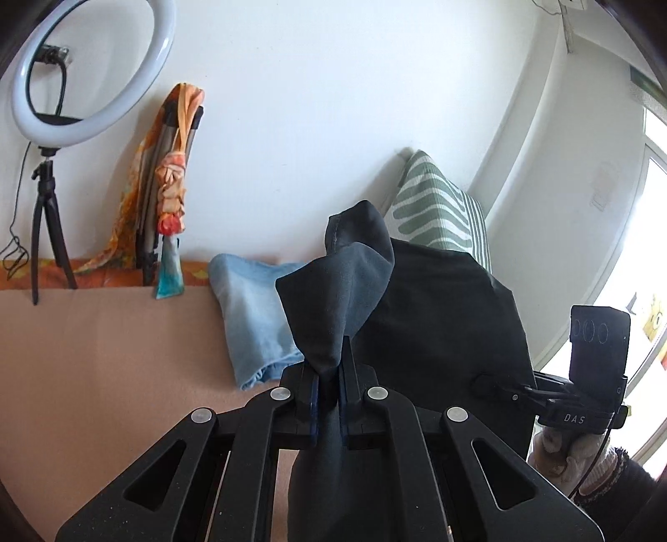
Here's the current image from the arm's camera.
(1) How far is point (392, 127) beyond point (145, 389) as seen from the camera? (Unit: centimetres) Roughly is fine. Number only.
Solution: 32
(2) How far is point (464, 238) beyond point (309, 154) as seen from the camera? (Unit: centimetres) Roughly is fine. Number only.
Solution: 23
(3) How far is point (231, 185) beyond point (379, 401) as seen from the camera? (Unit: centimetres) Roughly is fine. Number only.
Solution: 36
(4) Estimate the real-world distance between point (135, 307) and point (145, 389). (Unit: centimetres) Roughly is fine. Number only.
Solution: 14
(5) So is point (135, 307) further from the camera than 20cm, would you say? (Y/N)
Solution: Y
